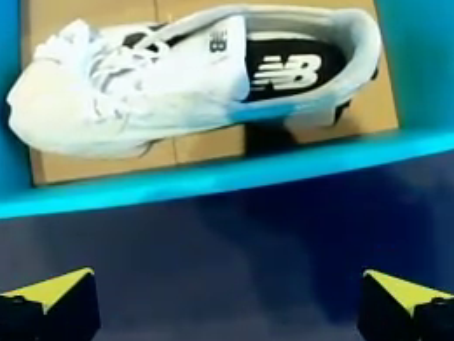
Is the white shoe narrower than 10 cm or not? (yes/no)
Yes.
Does the white shoe have to move left or right to be centred horizontally in the picture?
Right.
Judging by the photo, is the white shoe more to the left or more to the right than the black insole?
Left.
